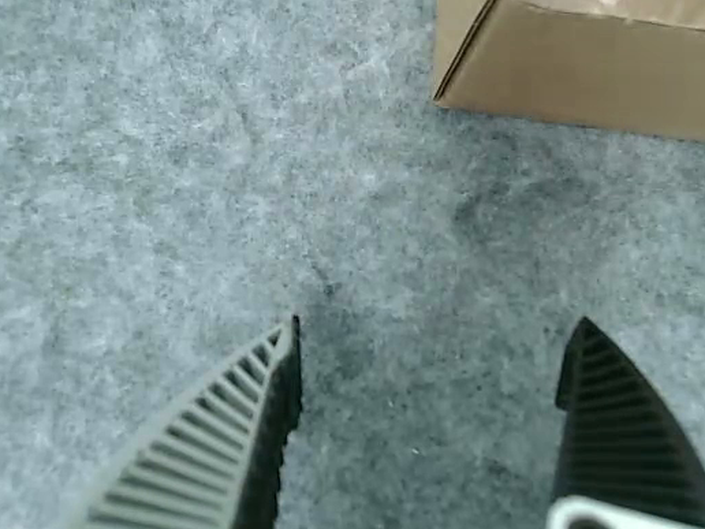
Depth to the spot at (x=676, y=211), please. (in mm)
150 mm.
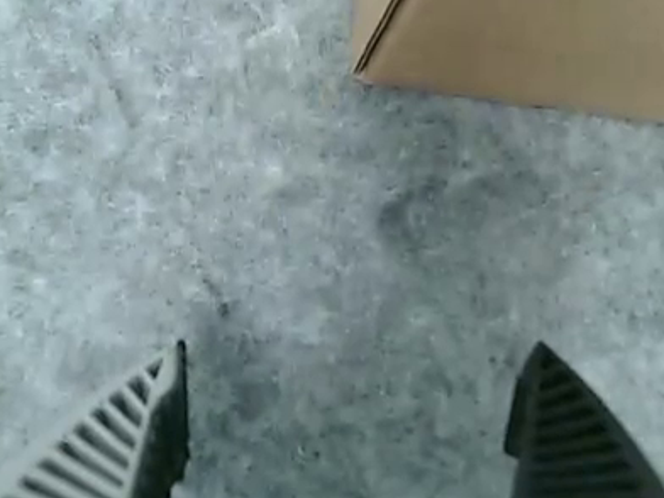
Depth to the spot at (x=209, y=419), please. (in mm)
137 mm.
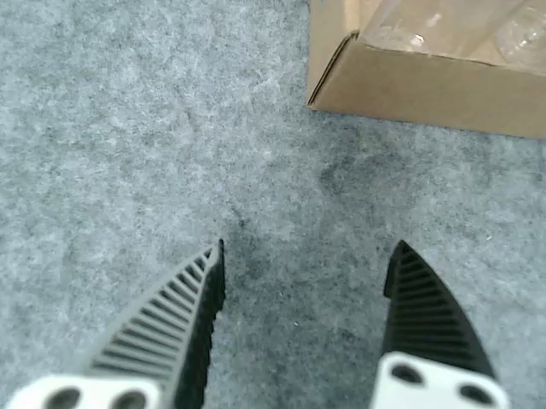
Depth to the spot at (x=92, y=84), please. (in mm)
166 mm.
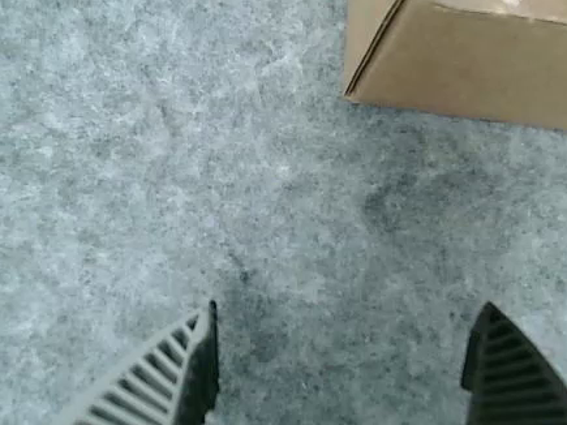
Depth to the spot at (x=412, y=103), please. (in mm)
178 mm.
